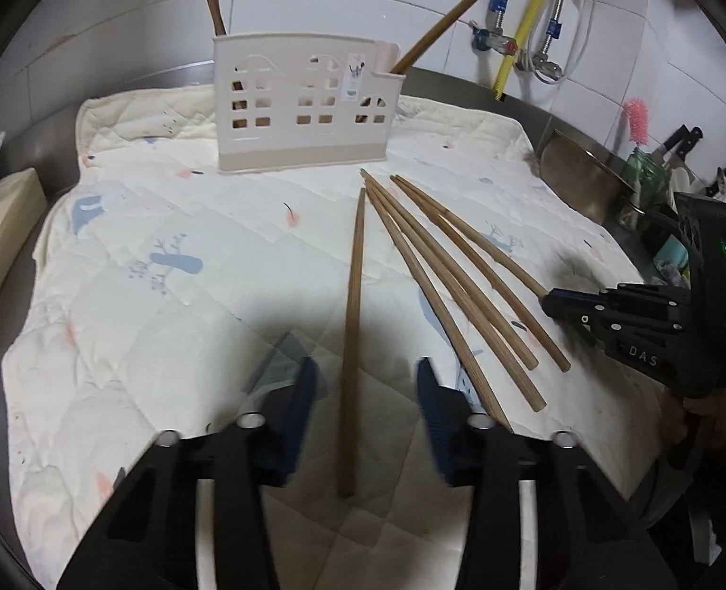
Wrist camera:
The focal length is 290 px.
Q1. How far are the brass-coloured metal bowl seen at <576, 174> and the steel worktop seen at <463, 87> from each other (cm)? Leave out the unit.
A1. 23.0

Q2. Depth estimate for the brass-coloured metal bowl seen at <576, 174>, please. [cm] Leave out the unit.
A2. 32.4

Q3. Looking at this photo, is the spot at pixel <424, 391> farther from the camera than the steel worktop seen at <463, 87>? (Y/N)
A3. N.

Q4. How far is the spot at pixel <145, 431> from me, looking through this camera (cm)? Leave out the unit.
A4. 9.9

Q5. For this photo, is the spot at pixel <187, 123> or the spot at pixel <514, 330> closer to the camera?
A5. spot at pixel <514, 330>

Q6. what depth is the spot at pixel <594, 144> at
[cm] Leave out the unit.
A6. 39.9

Q7. nearer the camera? the spot at pixel <145, 348> or the spot at pixel <192, 165>
A7. spot at pixel <145, 348>

